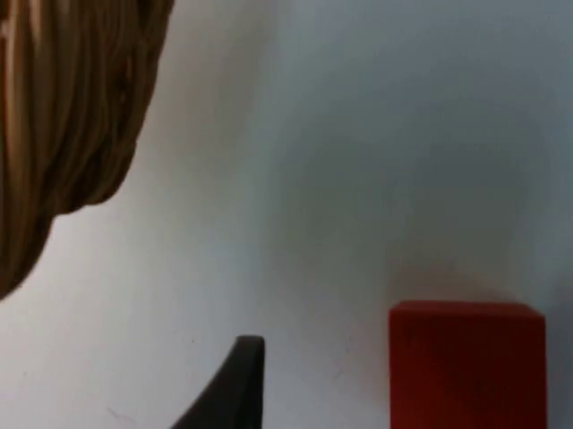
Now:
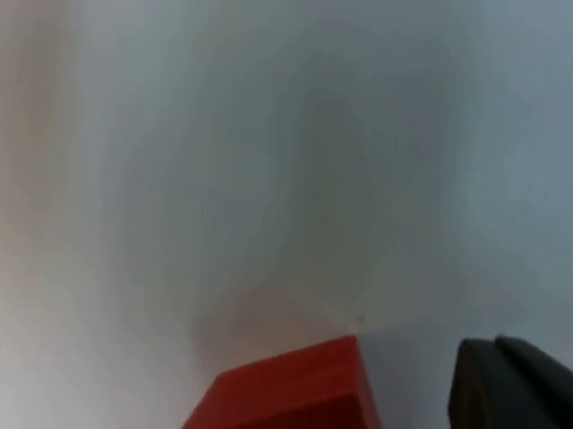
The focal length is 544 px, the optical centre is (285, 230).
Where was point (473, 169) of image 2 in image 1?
[551, 161]
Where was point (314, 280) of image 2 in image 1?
[407, 229]
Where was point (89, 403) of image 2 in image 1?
[218, 295]
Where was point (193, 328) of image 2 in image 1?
[306, 251]
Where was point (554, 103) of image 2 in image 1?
out of view
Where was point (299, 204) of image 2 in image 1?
[406, 169]
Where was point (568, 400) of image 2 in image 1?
on the gripper
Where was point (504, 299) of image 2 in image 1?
[561, 268]
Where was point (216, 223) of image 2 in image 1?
[339, 175]
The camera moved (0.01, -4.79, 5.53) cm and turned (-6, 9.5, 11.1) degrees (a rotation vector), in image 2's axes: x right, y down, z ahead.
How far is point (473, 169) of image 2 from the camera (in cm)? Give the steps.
Match in image 1: (551, 161)
Lens distortion: small
Without the rotation = (551, 161) rotated by (6, -9.5, -11.1) degrees = (429, 69)
Disparity in y = 69 - 169 = -100 px
Pixels from centre = 69 - 230 = -161 px
Depth = (focal length * move down - pixels from centre * move ahead) / disparity = (544 * (-4.79) - (-161) * 5.53) / (-100) = (-2605.76 - (-890.33)) / (-100) = -1715.43 / (-100) = 17.2 cm
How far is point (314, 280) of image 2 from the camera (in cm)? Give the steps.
Match in image 1: (407, 229)
Lens distortion: small
Without the rotation = (407, 229) rotated by (6, -9.5, -11.1) degrees = (308, 158)
Disparity in y = 158 - 280 = -122 px
Pixels from centre = 158 - 230 = -72 px
Depth = (focal length * move down - pixels from centre * move ahead) / disparity = (544 * (-4.79) - (-72) * 5.53) / (-122) = (-2605.76 - (-398.16)) / (-122) = -2207.6 / (-122) = 18.1 cm
